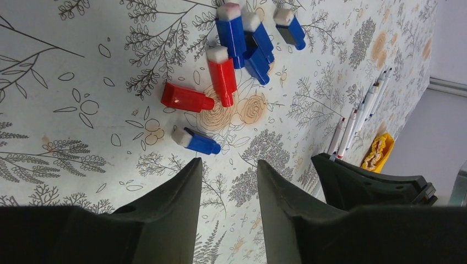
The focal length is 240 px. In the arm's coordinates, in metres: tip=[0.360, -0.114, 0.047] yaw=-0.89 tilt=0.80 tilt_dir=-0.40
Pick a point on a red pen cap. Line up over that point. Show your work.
Red pen cap: pixel (182, 98)
Going straight down, the gripper lands at: (203, 145)
Error right in the image ≈ -0.013 m
Error up in the image ≈ 0.039 m
Image right, in the arm's axes = (cos(yaw), sin(yaw)) = (cos(-0.89), sin(-0.89)) = (0.629, -0.777)
Image up, in the arm's axes = (-sin(yaw), cos(yaw)) = (0.777, 0.629)
Move = error right * image right + error up * image up = -0.013 * (0.629, -0.777) + 0.039 * (0.777, 0.629) = (0.022, 0.035) m
New position = tip + move = (0.360, -0.114) + (0.022, 0.035) = (0.382, -0.079) m
Distance to move = sqrt(0.022^2 + 0.035^2) = 0.041 m
Lined up already (within 0.02 m)? 0.041 >= 0.02, so no
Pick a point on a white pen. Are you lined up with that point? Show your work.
White pen: pixel (351, 123)
Going straight down, the gripper lands at: (203, 145)
Error right in the image ≈ 0.281 m
Error up in the image ≈ -0.080 m, ignoring height (the point only appears above the landing spot because of the viewpoint)
Image right, in the arm's axes = (cos(yaw), sin(yaw)) = (cos(-0.89), sin(-0.89)) = (0.629, -0.777)
Image up, in the arm's axes = (-sin(yaw), cos(yaw)) = (0.777, 0.629)
Move = error right * image right + error up * image up = 0.281 * (0.629, -0.777) + (-0.080) * (0.777, 0.629) = (0.115, -0.269) m
New position = tip + move = (0.360, -0.114) + (0.115, -0.269) = (0.475, -0.383) m
Distance to move = sqrt(0.115^2 + (-0.269)^2) = 0.293 m
Lined up (within 0.02 m)? 0.293 >= 0.02, so no
